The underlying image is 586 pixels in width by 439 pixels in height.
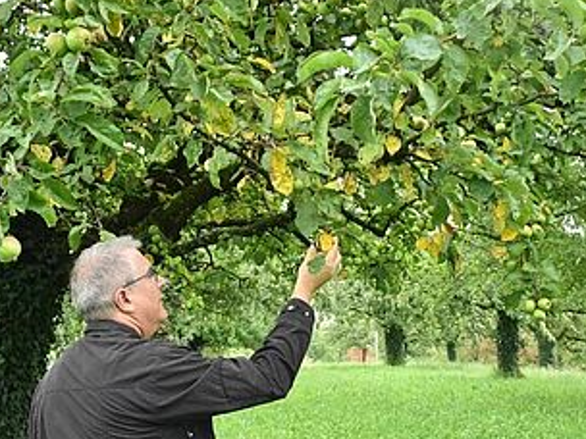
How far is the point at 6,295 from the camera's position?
9.09 m

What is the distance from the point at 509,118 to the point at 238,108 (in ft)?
4.10

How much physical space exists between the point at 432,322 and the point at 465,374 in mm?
4483

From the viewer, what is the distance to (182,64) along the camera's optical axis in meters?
3.16

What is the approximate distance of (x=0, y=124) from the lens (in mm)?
3613

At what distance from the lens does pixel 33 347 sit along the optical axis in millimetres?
9383

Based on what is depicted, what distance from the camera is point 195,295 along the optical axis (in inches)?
490

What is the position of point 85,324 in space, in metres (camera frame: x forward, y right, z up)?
(3.49, -0.70, -0.36)

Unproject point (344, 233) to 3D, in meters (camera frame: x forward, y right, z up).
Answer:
(3.77, 0.19, -0.05)

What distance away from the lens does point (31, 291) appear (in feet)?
30.0

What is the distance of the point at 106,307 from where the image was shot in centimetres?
344

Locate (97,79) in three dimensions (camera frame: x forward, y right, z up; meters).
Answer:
(3.50, -0.67, 0.49)

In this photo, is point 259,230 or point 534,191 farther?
point 259,230

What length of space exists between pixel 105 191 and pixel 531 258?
14.5 ft

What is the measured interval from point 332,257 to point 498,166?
2.17 ft

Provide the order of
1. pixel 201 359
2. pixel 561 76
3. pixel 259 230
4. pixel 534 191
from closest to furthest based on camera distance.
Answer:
pixel 561 76
pixel 201 359
pixel 534 191
pixel 259 230

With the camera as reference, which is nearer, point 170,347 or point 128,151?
point 170,347

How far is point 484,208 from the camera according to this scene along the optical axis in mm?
4301

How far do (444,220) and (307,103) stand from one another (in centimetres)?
69

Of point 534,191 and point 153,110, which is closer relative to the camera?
point 153,110

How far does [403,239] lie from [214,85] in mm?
6077

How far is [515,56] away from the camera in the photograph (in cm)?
274

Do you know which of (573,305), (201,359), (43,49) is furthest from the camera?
(573,305)
